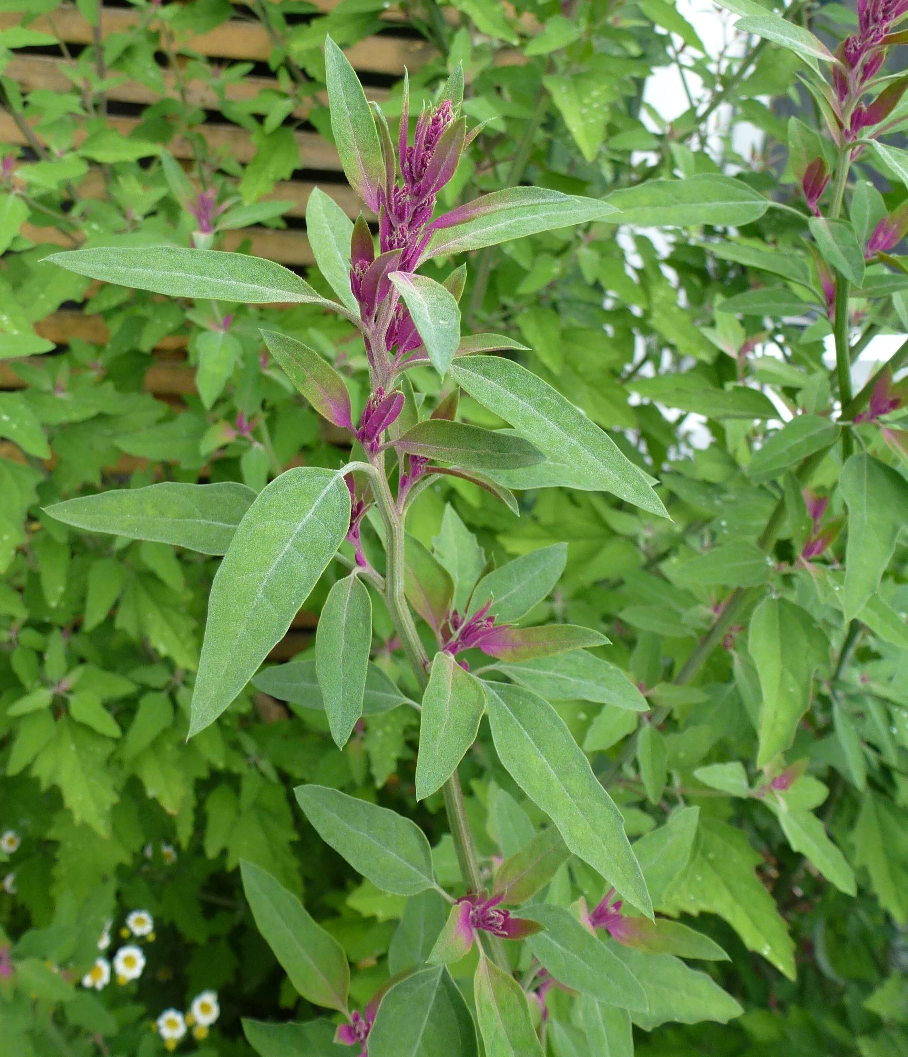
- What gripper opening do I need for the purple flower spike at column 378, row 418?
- Maybe 0.7 cm.
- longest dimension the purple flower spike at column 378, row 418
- Approximately 1.7 cm.
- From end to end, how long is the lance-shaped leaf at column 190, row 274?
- Approximately 6.4 cm.
